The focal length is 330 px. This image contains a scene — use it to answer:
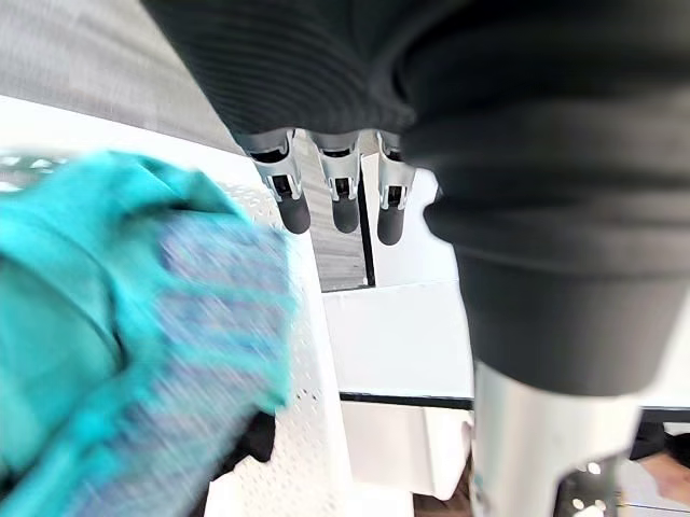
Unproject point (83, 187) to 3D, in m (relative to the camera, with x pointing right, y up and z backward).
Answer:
(-0.106, 0.032, -0.128)

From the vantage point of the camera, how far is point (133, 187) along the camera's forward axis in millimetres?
139

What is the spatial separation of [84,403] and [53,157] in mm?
105

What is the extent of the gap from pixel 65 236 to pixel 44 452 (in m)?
0.08

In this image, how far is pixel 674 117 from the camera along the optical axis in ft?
0.14

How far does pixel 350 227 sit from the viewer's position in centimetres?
18.0

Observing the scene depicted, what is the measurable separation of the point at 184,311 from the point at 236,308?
22 mm

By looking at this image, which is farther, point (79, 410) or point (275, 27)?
point (79, 410)

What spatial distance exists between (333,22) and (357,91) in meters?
0.02

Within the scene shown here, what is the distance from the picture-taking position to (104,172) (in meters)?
0.13

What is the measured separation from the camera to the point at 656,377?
0.06 metres

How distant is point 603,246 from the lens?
4.7 cm

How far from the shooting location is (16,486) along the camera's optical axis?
0.10m

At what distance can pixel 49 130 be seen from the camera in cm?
13.7

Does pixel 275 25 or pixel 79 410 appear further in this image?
pixel 79 410

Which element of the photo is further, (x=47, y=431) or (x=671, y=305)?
(x=47, y=431)

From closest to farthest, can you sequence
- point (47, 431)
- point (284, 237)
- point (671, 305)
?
point (671, 305)
point (47, 431)
point (284, 237)

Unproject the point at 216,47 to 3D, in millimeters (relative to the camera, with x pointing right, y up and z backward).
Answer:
(-29, 46, -68)

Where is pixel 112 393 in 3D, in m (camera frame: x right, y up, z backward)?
(-0.094, -0.049, -0.127)

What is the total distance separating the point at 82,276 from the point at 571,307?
0.15 meters

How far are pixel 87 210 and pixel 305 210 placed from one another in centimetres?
8.6

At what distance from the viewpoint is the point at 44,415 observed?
0.373ft

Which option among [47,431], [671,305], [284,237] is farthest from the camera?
[284,237]
